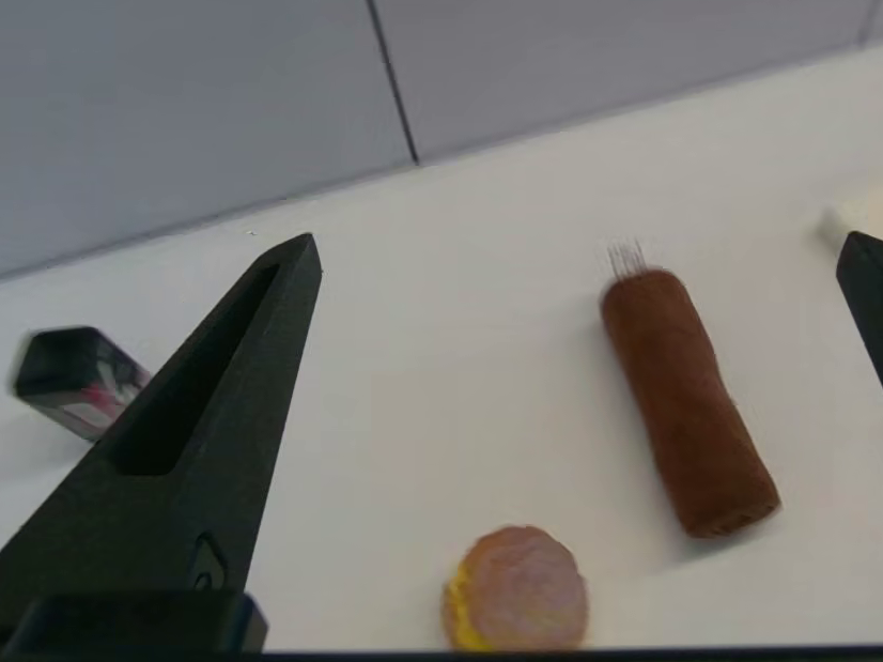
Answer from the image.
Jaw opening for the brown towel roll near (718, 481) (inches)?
2.0 in.

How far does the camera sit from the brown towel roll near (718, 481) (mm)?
362 mm.

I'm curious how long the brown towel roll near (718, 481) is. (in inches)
6.4 in.

